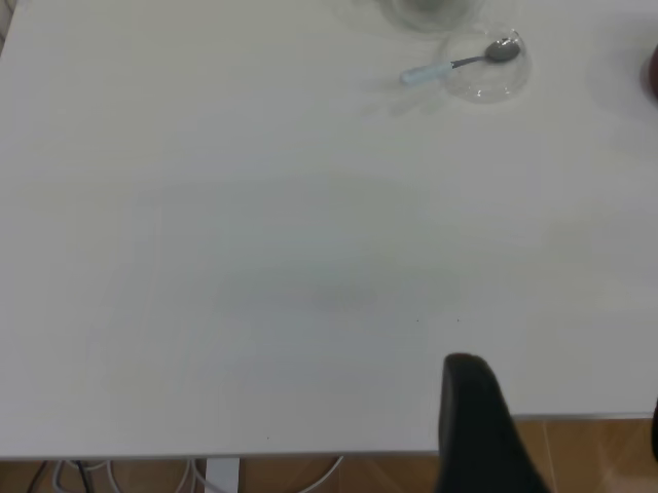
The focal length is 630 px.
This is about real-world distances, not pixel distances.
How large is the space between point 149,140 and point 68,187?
0.080 metres

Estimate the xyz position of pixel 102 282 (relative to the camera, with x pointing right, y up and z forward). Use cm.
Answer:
(-18.6, -2.3, 50.5)

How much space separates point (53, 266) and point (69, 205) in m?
0.056

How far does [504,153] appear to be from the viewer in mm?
559

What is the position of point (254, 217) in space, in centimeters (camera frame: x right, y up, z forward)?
(-6.9, 3.1, 53.2)

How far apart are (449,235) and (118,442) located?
0.299 m

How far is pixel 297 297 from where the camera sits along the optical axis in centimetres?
50.0

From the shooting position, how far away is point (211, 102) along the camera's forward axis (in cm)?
58.3

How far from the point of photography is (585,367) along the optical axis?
0.474 meters

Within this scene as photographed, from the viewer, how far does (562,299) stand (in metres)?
0.498

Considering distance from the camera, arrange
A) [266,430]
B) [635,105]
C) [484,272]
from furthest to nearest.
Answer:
[635,105] > [484,272] > [266,430]

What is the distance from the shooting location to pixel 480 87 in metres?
0.591

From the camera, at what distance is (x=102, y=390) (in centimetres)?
46.8

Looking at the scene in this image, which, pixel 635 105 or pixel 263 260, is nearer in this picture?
pixel 263 260

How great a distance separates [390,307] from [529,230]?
137mm

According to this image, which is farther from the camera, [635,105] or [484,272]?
[635,105]

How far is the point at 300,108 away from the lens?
581 mm

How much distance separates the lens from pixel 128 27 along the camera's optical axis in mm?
620

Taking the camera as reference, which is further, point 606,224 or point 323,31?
point 323,31

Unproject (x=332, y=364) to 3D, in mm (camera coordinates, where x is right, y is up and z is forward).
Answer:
(-3, -84, 476)

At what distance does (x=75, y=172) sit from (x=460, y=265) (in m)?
0.337

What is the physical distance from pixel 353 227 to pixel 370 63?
0.179 metres

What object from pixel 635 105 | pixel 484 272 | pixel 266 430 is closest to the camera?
pixel 266 430
